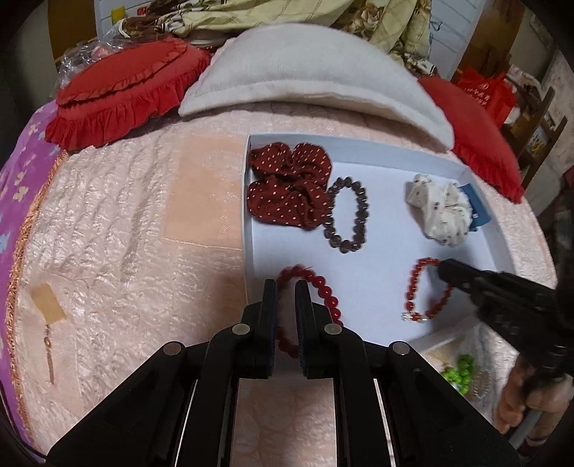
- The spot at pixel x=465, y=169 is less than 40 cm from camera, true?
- yes
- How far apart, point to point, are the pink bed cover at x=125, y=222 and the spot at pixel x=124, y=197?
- 3.2 cm
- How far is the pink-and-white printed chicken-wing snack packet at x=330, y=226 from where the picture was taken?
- This photo doesn't show any pink-and-white printed chicken-wing snack packet.
